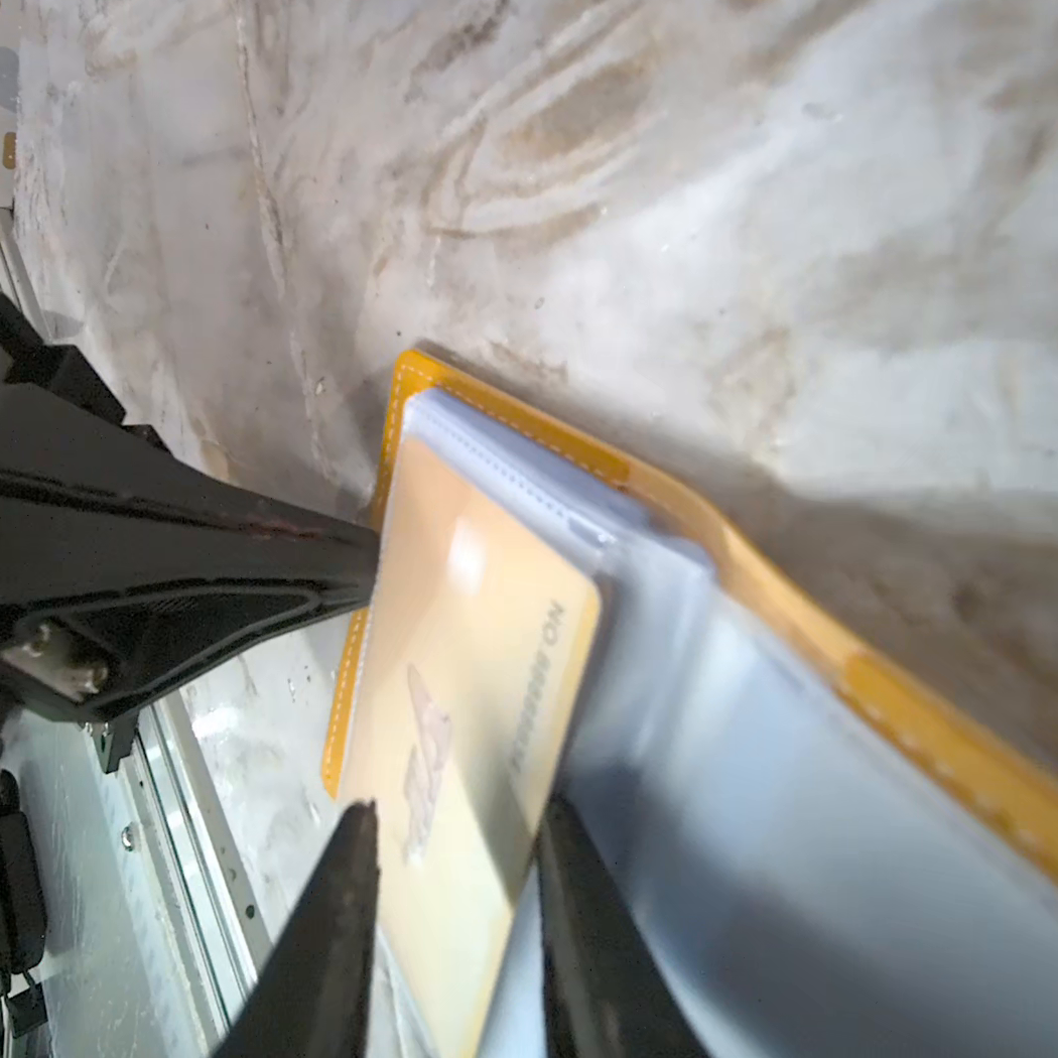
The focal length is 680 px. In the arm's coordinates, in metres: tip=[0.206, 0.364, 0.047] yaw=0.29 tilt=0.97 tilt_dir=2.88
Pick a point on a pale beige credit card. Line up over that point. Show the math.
Pale beige credit card: pixel (482, 607)
Where the gripper would land: (485, 820)
Error right in the picture ≈ -0.003 m
Error up in the picture ≈ 0.028 m
Picture right, in the arm's axes = (cos(yaw), sin(yaw)) = (cos(0.29), sin(0.29)) = (0.958, 0.286)
Picture up, in the arm's axes = (-sin(yaw), cos(yaw)) = (-0.286, 0.958)
Move = error right × picture right + error up × picture up = -0.003 × (0.958, 0.286) + 0.028 × (-0.286, 0.958) = (-0.011, 0.026) m
Goal = tip + move = (0.206, 0.364) + (-0.011, 0.026) = (0.195, 0.390) m
Distance to move = √((-0.011)² + 0.026²) = 0.028 m
Lined up before moving (within 0.02 m)? 0.028 ≥ 0.02, so no
